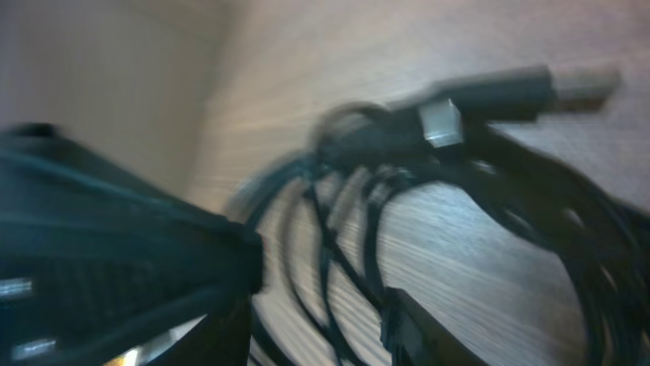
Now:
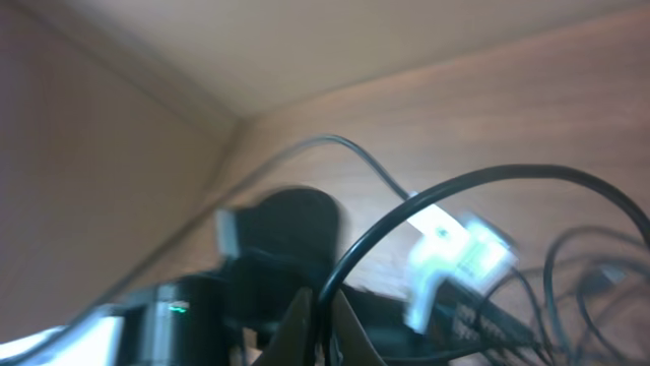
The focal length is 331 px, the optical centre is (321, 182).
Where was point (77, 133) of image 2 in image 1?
[50, 59]
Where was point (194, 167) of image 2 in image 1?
[191, 76]
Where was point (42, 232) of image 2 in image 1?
hidden
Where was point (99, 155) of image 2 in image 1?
[81, 80]
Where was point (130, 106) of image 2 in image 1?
[97, 16]
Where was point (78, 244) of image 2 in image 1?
hidden
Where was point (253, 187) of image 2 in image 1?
[236, 78]
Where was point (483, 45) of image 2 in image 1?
out of view
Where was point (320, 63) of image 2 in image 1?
out of view
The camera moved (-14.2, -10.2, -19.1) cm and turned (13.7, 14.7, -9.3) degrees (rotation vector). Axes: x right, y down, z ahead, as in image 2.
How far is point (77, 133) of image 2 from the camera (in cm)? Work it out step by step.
Same point in image 1: (50, 59)
Lens distortion: small
Without the rotation = (50, 59) rotated by (-13.7, -14.7, 9.3) degrees = (-72, 65)
Parallax in x = -72 − 77 = -149 px
Pixels from centre = -72 − 321 = -393 px
Depth = (focal length × move right − pixels from centre × move ahead) / parallax = (331 × (-14.2) − (-393) × (-19.1)) / (-149) = (-4700.2 − 7506.3) / (-149) = -12206.5 / (-149) = 81.9 cm
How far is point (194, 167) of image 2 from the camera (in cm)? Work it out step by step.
Same point in image 1: (191, 76)
Lens distortion: small
Without the rotation = (191, 76) rotated by (-13.7, -14.7, 9.3) degrees = (106, 122)
Parallax in x = 106 − 194 = -88 px
Pixels from centre = 106 − 321 = -215 px
Depth = (focal length × move right − pixels from centre × move ahead) / parallax = (331 × (-14.2) − (-215) × (-19.1)) / (-88) = (-4700.2 − 4106.5) / (-88) = -8806.7 / (-88) = 100.1 cm
